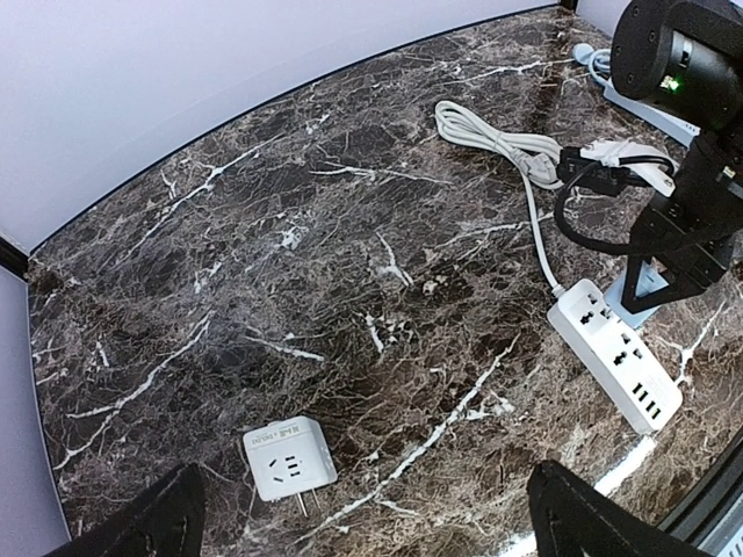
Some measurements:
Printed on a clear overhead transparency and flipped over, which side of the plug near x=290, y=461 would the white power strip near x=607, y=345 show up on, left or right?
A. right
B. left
B
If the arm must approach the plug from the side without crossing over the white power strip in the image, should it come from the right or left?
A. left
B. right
A
